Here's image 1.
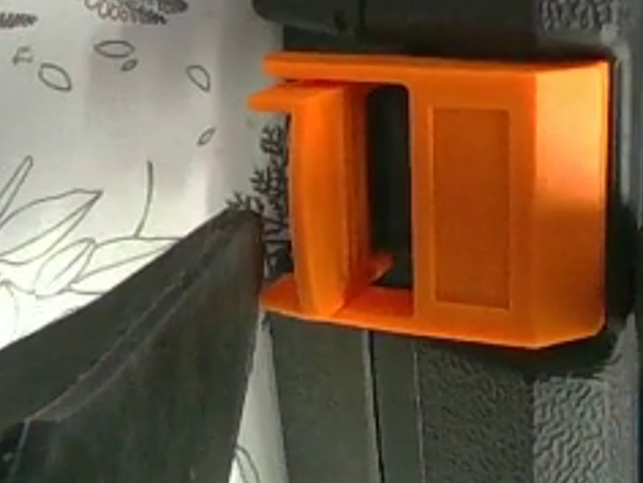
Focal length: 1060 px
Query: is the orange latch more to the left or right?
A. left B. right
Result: B
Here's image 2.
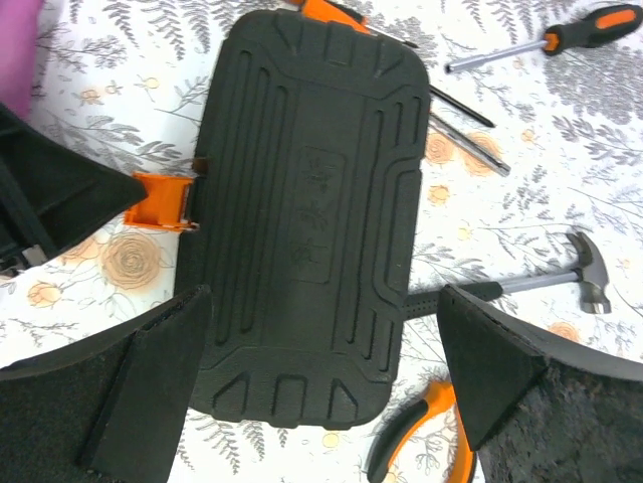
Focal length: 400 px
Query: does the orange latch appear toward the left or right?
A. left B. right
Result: A
